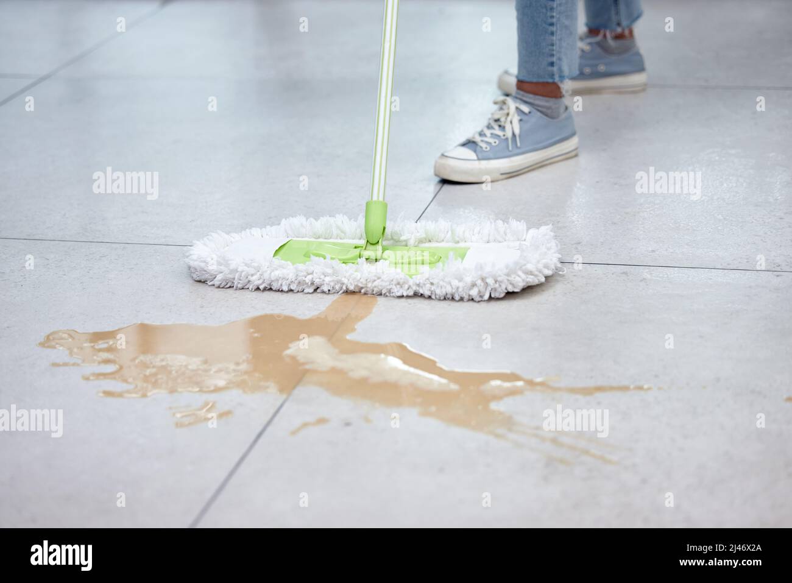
length of the sneaker at pixel x=599, y=66 (feet)	0.9
approx. length of the green handle connector at pixel x=374, y=229 (feet)	0.3
more distant: the green mop plate at pixel x=359, y=252 or the grey sock at pixel x=543, y=103	grey sock
